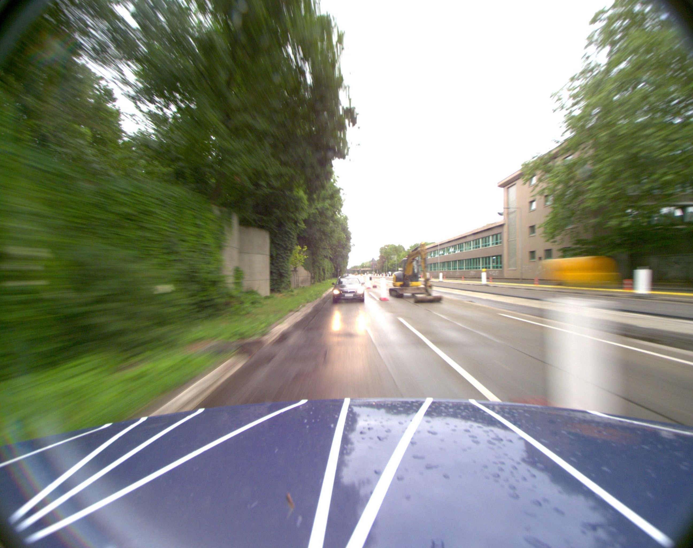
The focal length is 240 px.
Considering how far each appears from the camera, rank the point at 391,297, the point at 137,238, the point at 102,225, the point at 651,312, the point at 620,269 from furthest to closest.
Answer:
the point at 620,269
the point at 391,297
the point at 651,312
the point at 137,238
the point at 102,225

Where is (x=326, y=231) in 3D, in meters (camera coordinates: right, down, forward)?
(-2.28, -4.76, 25.80)

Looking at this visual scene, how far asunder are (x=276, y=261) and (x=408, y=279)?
9118 millimetres

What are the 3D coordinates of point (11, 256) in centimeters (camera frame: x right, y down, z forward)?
(-444, -27, 321)

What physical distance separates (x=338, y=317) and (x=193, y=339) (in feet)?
16.3

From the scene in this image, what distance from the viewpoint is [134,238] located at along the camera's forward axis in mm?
6943

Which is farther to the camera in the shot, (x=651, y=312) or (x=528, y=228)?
(x=528, y=228)

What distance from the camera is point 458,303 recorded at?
12197mm

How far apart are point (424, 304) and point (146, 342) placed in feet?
35.5

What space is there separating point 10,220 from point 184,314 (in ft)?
12.8

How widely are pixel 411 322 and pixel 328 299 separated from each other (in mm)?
8848

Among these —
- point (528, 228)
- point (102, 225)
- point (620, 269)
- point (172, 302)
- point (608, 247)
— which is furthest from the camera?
point (528, 228)

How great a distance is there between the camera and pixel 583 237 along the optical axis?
2766cm

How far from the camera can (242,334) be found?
19.4ft

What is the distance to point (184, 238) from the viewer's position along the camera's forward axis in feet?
25.3

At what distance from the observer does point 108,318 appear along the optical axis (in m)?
4.43

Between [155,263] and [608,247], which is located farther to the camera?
[608,247]

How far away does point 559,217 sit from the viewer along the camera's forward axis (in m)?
23.1

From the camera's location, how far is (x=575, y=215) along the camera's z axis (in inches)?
1019

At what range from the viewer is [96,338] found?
4958 mm

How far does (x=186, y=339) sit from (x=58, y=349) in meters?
2.06

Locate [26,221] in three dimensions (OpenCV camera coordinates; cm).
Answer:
(-472, -81, 358)

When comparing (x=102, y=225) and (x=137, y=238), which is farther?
(x=137, y=238)
